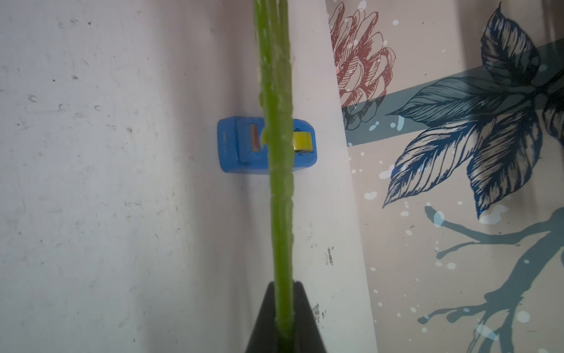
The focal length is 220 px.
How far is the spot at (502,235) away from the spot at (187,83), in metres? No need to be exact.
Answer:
0.54
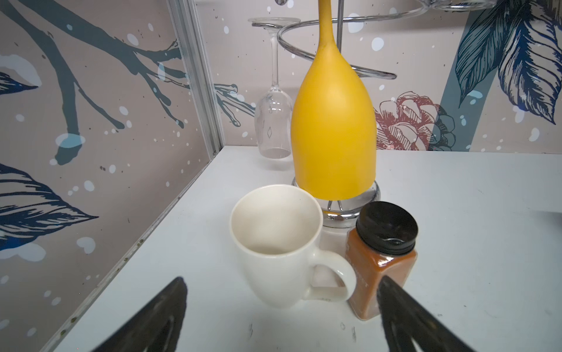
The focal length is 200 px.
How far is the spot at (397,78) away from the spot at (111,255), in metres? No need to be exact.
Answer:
0.62
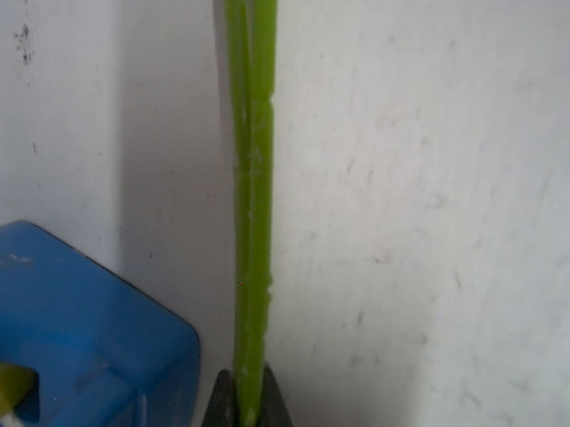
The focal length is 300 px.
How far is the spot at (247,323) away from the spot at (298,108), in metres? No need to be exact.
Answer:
0.06
